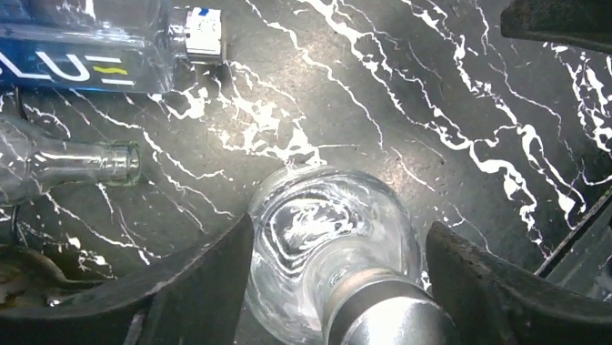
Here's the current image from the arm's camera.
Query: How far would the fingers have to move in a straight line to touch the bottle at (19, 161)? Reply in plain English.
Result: The bottle at (19, 161) lies roughly 206 millimeters from the fingertips.
